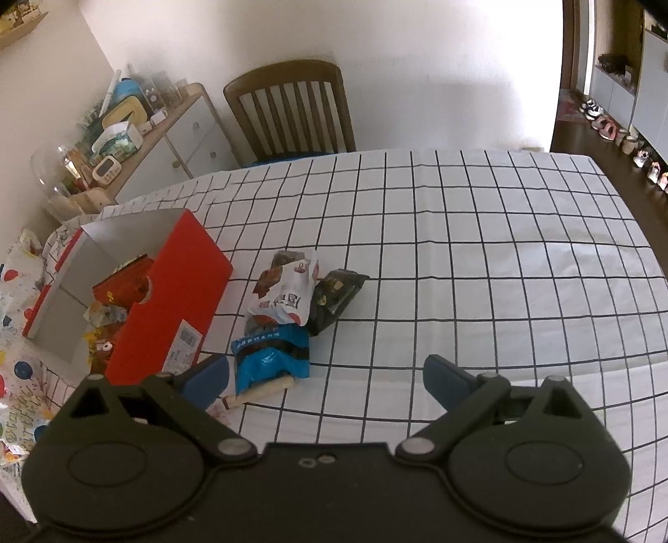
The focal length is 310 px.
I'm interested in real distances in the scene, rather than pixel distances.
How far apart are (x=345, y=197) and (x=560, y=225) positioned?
27.5 centimetres

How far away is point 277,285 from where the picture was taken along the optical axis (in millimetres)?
284

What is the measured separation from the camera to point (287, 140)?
1.05 m

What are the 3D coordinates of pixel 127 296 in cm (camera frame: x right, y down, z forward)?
(-24.2, 1.4, 32.1)

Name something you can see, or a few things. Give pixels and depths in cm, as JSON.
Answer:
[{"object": "counter", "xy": [459, 251], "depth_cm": 30.5}, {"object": "red box", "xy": [175, 301], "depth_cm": 27.9}]

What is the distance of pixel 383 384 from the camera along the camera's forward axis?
0.25 meters

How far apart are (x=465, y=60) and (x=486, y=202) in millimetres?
757

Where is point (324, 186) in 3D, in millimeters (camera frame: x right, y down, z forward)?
(-5, -134, 412)

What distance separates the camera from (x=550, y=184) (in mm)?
321

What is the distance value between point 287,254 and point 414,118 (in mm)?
890

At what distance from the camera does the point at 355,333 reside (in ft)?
0.94

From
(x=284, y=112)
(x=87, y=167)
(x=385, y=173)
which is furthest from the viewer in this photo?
(x=284, y=112)

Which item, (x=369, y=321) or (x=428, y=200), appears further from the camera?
(x=428, y=200)

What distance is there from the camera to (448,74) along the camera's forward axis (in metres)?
0.78

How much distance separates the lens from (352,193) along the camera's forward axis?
0.39 meters

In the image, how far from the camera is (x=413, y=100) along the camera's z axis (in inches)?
34.84

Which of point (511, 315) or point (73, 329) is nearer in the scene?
point (511, 315)

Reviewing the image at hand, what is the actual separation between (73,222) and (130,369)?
601 mm
